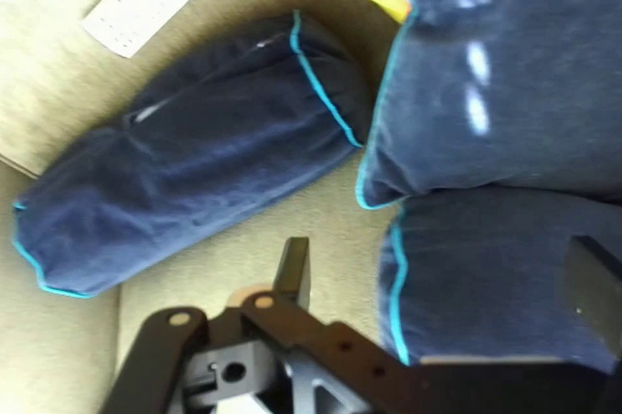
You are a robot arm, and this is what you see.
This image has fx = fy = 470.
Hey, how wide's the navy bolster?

0.177 metres.

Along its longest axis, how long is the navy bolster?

0.431 metres.

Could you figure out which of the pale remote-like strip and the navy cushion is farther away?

The pale remote-like strip.

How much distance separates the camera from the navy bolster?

0.481 metres.

